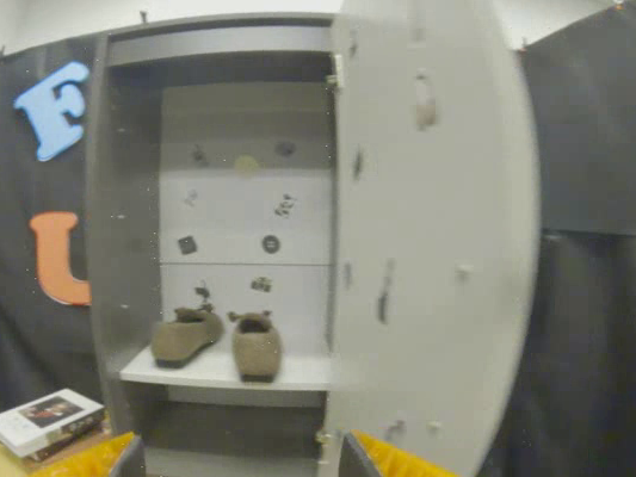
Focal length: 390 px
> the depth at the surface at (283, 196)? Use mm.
797 millimeters
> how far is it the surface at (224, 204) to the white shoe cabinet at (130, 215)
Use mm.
215 millimeters
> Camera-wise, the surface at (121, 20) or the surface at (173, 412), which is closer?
the surface at (173, 412)
